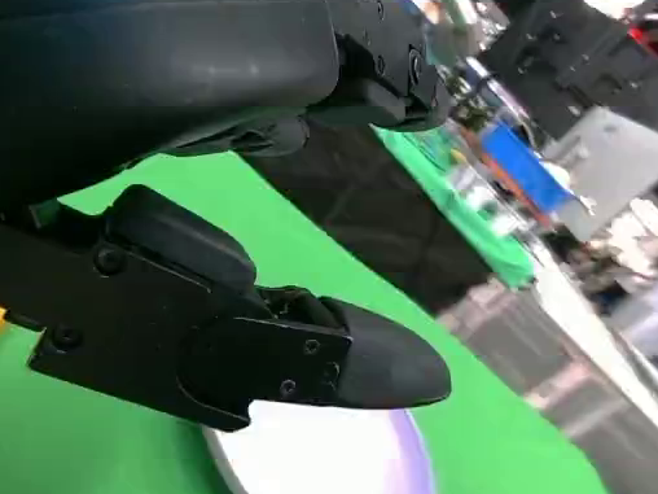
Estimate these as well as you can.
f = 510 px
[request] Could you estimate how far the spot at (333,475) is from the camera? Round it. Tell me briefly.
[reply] It's roughly 0.33 m from the lens.
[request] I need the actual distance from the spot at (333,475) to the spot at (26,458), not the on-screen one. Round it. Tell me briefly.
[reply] The distance is about 0.18 m.
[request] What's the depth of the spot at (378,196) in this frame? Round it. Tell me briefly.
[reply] 1.08 m, roughly.
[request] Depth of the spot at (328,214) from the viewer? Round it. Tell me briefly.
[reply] It's 1.10 m away.
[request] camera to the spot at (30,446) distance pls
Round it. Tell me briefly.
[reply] Somewhere near 0.22 m.
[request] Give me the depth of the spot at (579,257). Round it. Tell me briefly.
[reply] That's 5.81 m.
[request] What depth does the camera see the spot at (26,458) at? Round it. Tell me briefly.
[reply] The depth is 0.21 m.
